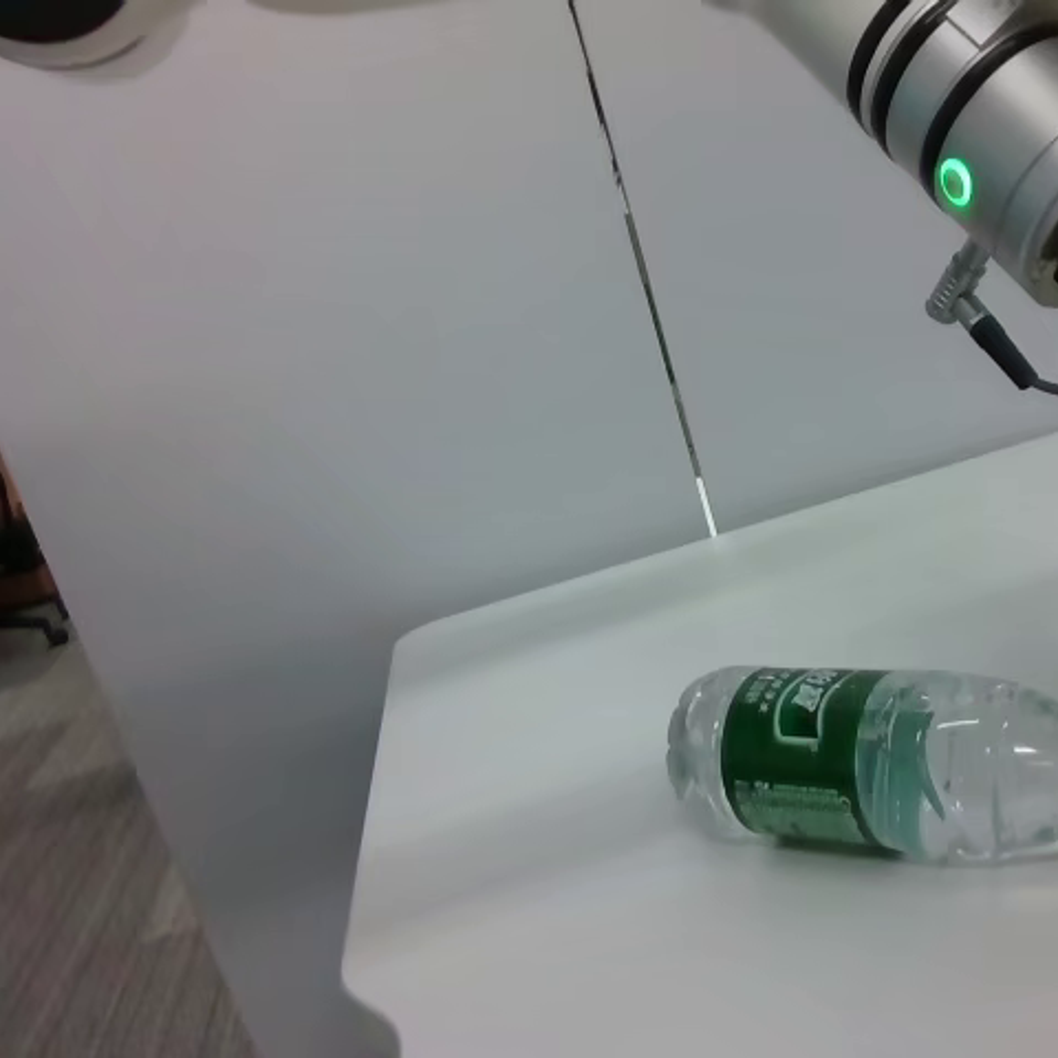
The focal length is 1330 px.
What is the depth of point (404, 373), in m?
0.821
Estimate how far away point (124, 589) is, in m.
0.828
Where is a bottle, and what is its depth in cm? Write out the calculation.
Location: (924, 765)
Edge pixels: (931, 861), (939, 673)
Span in the image = √((939 − 931)² + (861 − 673)²) = 188 px
Physical span ≈ 6.0 cm
Depth = focal length × physical span / span in the image = 1330 × 6.0 / 188 = 42.4 cm
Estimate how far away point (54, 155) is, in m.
0.756
